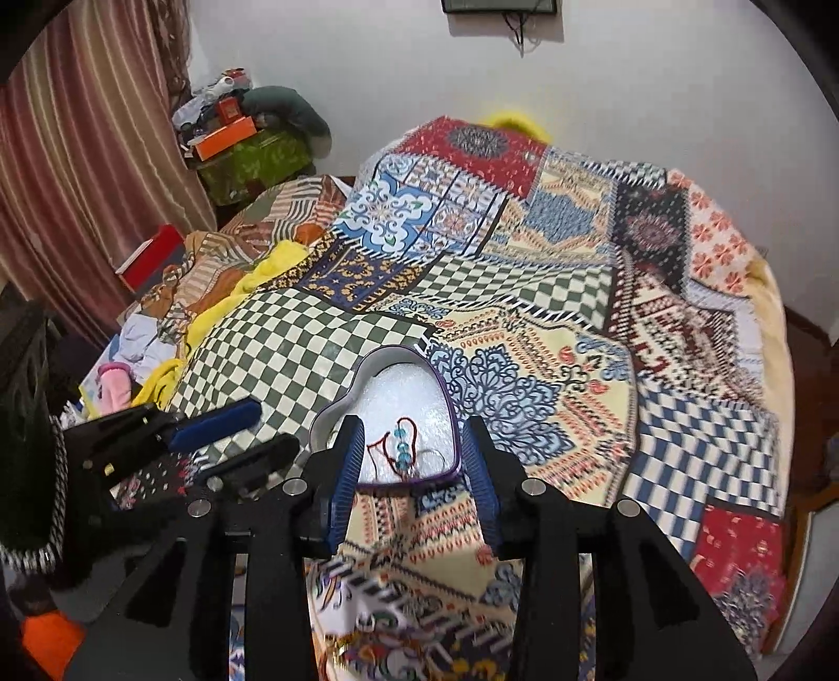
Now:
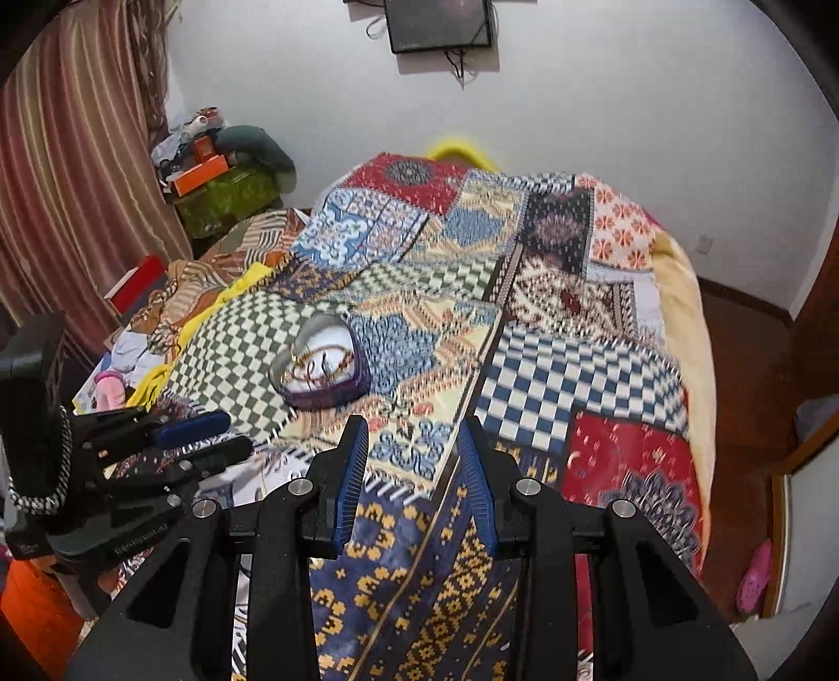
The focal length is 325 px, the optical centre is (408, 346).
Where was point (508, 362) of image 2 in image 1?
[656, 445]
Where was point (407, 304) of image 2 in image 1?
[509, 331]
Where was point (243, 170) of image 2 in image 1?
[272, 133]
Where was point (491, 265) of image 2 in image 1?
[606, 280]
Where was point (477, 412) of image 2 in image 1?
hidden
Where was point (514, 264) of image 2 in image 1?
[629, 281]
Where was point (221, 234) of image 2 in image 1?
[247, 202]
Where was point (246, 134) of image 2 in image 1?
[276, 95]
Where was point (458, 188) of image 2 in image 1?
[537, 166]
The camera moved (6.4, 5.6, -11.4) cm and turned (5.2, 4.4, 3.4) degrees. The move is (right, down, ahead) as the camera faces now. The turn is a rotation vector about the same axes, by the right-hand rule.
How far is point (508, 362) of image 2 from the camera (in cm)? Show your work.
Same point in image 1: (656, 445)
Lens distortion: too large to triangulate
Depth ≈ 27.5 cm
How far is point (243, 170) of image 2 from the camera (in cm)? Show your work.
Same point in image 1: (272, 133)
Lens distortion: too large to triangulate
Depth ≈ 130.9 cm
